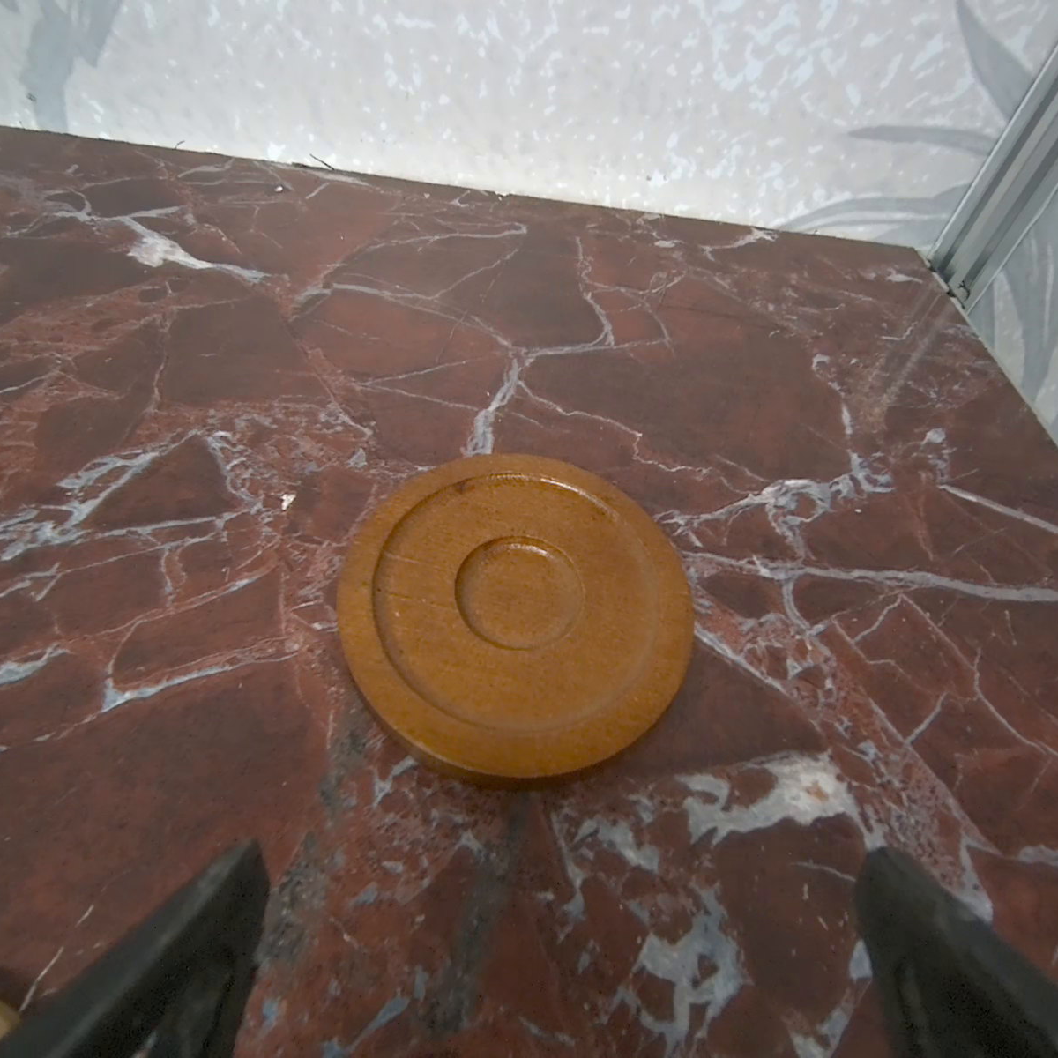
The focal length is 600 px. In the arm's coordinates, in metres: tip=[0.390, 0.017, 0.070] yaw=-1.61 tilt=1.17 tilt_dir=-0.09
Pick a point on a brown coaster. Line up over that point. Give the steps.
Brown coaster: pixel (512, 582)
Where the gripper would land: (514, 940)
Gap right in the image ~ -0.004 m
Gap up in the image ~ 0.089 m
Image right, in the arm's axes = (cos(yaw), sin(yaw)) = (cos(-1.61), sin(-1.61)) = (-0.039, -0.999)
Image up, in the arm's axes = (-sin(yaw), cos(yaw)) = (0.999, -0.039)
Move = gap right * image right + gap up * image up = -0.004 * (-0.039, -0.999) + 0.089 * (0.999, -0.039) = (0.089, 0.001) m
Target = tip + move = (0.390, 0.017) + (0.089, 0.001) = (0.479, 0.018) m
Distance to move = sqrt(0.089**2 + 0.001**2) = 0.089 m
Lined up before the move (within 0.02 m)? 0.089 >= 0.02, so no
